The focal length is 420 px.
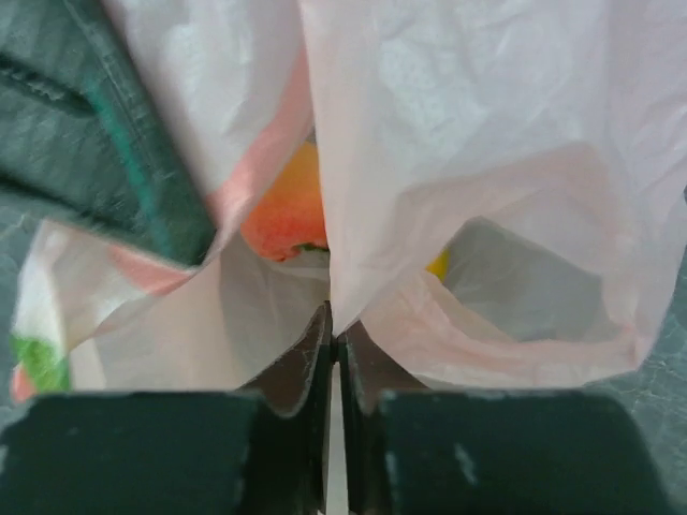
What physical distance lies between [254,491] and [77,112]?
81 millimetres

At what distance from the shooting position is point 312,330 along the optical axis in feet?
0.38

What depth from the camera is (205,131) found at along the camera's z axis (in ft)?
0.29

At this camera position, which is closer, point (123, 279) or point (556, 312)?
point (123, 279)

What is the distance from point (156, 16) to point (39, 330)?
2.83 inches

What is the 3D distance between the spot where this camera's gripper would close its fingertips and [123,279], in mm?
73

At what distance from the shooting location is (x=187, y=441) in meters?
0.03

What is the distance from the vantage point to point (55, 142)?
83 millimetres

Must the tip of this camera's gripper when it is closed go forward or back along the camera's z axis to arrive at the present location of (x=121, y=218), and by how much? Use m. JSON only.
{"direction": "back", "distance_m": 0.063}

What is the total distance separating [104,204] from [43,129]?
18 millimetres

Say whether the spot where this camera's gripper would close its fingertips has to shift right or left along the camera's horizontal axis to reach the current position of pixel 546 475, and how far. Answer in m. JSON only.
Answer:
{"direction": "right", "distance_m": 0.017}

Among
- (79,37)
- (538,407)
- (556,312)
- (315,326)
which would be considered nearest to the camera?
(538,407)

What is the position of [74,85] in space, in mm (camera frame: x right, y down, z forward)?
(-52, -34, 81)

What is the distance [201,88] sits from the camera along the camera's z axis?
88mm

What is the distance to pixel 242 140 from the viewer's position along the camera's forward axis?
0.09m

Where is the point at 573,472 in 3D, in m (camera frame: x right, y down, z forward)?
(0.017, 0.016, 0.030)

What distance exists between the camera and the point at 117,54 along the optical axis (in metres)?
0.08

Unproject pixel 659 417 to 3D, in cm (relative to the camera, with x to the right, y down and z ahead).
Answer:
(19.1, 9.6, 25.0)

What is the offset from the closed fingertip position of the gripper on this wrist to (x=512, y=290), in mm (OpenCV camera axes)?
(113, 0, 123)

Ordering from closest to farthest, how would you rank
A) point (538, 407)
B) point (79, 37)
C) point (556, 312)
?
point (538, 407)
point (79, 37)
point (556, 312)

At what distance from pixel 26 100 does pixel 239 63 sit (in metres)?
0.04

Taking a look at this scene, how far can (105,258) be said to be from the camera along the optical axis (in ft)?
0.31

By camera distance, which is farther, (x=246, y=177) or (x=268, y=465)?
(x=246, y=177)

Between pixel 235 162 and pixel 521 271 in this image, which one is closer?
pixel 235 162

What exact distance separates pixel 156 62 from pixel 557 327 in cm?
26.9

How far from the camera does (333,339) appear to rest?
0.13m

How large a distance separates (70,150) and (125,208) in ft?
0.05
